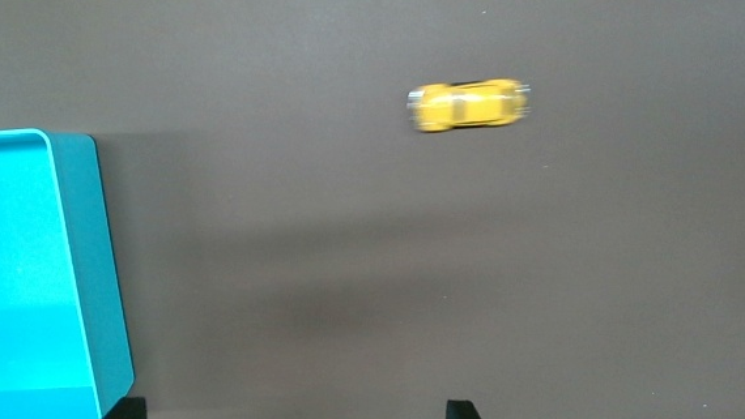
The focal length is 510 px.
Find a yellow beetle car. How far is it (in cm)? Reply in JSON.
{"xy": [497, 101], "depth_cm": 52.2}
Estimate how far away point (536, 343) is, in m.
0.591
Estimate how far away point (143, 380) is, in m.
0.616
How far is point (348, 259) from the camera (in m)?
0.574
